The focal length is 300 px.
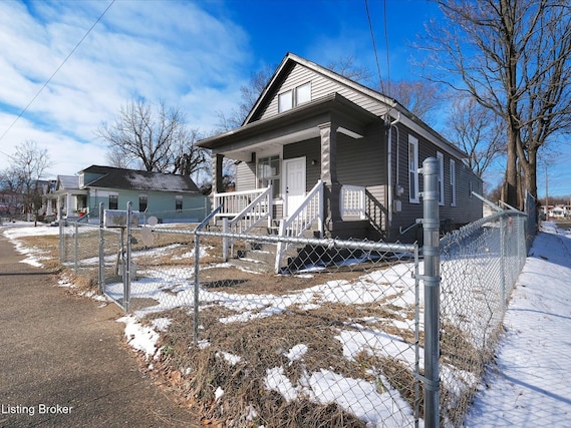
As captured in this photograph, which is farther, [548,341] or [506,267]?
[506,267]

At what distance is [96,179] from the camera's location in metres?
25.6

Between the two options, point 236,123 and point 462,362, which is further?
point 236,123

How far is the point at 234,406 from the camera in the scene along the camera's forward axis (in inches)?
82.8

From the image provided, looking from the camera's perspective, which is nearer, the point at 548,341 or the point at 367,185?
the point at 548,341

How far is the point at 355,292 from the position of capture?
4620mm

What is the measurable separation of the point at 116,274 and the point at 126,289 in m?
1.96

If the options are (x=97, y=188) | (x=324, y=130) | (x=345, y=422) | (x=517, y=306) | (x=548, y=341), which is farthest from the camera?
(x=97, y=188)

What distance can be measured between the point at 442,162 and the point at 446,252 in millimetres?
11902

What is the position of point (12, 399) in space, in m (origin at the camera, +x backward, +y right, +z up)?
(-2.33, -2.14, -1.45)

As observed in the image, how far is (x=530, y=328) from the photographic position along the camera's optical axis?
10.8ft

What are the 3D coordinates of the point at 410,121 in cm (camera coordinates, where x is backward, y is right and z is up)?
(-909, 378, 279)

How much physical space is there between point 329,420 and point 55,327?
3.73m

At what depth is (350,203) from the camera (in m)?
8.53

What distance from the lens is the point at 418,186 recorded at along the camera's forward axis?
1050cm

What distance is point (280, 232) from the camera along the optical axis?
621 centimetres

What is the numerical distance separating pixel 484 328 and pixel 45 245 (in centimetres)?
1493

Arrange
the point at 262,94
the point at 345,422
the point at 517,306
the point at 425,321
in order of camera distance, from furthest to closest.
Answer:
the point at 262,94, the point at 517,306, the point at 345,422, the point at 425,321

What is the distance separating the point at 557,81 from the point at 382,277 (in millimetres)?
12693

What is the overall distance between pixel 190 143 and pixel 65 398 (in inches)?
1454

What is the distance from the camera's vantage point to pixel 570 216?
235 feet

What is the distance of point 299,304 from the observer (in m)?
4.02

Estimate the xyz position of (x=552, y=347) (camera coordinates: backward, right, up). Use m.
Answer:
(-2.83, 2.49, -1.24)
